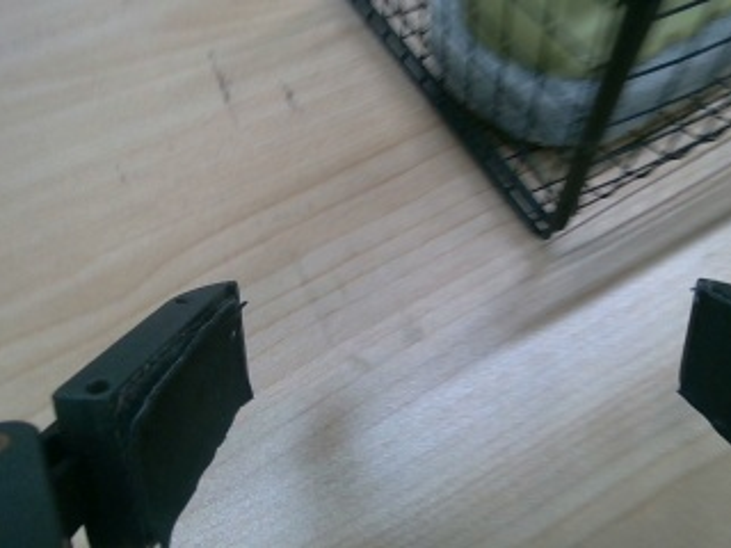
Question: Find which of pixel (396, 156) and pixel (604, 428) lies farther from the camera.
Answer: Of pixel (396, 156) and pixel (604, 428), the one sitting further away is pixel (396, 156).

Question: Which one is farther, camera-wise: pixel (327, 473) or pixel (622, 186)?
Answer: Out of pixel (327, 473) and pixel (622, 186), the one further from the camera is pixel (622, 186).

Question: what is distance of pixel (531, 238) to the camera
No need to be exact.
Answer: Relative to the camera, pixel (531, 238) sits at a depth of 146 millimetres.

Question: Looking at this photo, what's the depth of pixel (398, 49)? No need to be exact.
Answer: The z-distance from the camera to pixel (398, 49) is 186 millimetres.

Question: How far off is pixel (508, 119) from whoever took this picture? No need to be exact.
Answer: From the lens, pixel (508, 119) is about 145 millimetres away.

